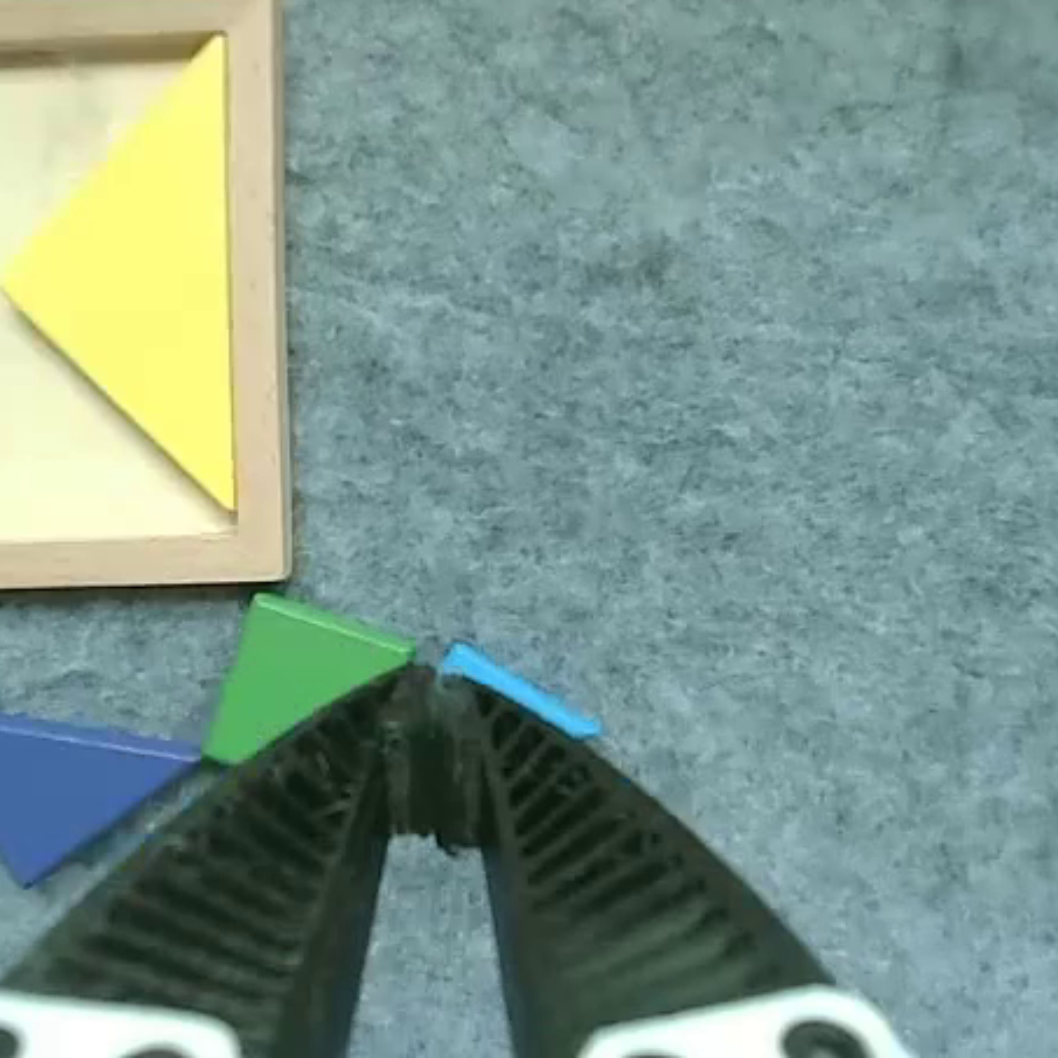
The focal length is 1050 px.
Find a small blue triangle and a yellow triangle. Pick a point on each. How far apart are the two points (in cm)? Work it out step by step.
Small blue triangle: pixel (43, 783), depth ≈ 21.9 cm
Yellow triangle: pixel (120, 276), depth ≈ 21.4 cm
Difference across the image ≈ 10.6 cm
Depth difference = 21.9 − 21.4 = 0.5 cm
Distance = √(difference across the image² + depth difference²) = √(10.6² + 0.5²) = 10.6 cm
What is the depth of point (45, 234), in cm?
21.5
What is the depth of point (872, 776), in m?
0.22
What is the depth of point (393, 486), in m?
0.22
